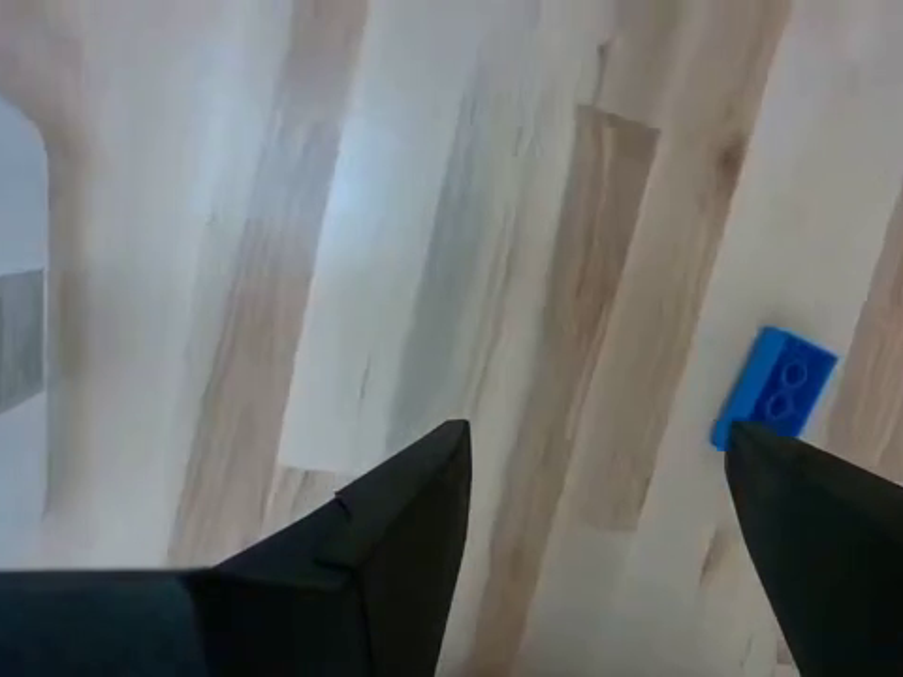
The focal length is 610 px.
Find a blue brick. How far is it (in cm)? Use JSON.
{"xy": [789, 363], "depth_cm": 28.1}
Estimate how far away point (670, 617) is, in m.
0.324
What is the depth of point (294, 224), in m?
0.248
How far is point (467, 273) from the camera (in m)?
0.266
